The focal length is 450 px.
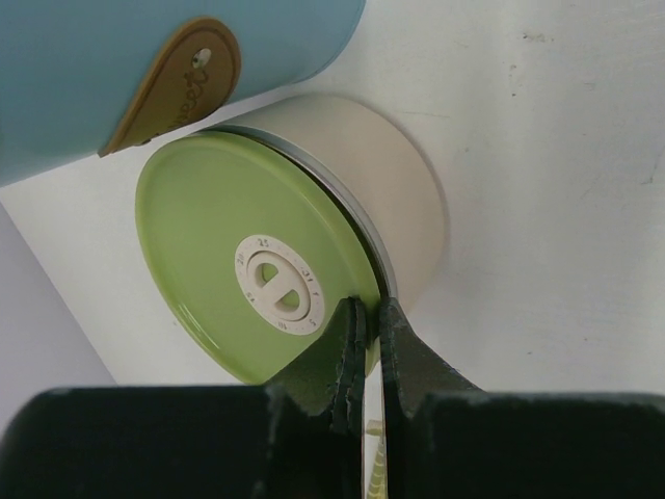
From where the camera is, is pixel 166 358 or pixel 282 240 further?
pixel 166 358

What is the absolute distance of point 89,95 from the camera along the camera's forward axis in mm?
101

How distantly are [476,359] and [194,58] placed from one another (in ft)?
0.630

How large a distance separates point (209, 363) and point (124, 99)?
0.322m

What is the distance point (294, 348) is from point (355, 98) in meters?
0.107

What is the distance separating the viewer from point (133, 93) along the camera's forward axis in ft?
0.367

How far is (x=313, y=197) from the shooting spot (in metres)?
0.138

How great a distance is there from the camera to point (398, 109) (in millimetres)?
185

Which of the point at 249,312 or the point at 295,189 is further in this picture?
the point at 249,312

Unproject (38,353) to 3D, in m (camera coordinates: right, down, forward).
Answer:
(-0.289, 0.103, 0.474)

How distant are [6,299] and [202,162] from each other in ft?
1.321

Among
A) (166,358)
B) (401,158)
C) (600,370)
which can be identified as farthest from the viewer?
(166,358)

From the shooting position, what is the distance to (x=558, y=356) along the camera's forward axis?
8.08 inches

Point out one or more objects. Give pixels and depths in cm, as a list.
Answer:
- short steel bowl [392,177]: 16.6 cm
- olive-green lid [215,229]: 16.8 cm

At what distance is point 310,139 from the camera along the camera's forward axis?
0.150 meters

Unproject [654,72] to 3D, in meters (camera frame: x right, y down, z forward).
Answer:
(0.101, -0.056, 0.132)

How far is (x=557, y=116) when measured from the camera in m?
0.154

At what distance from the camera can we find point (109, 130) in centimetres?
11.6
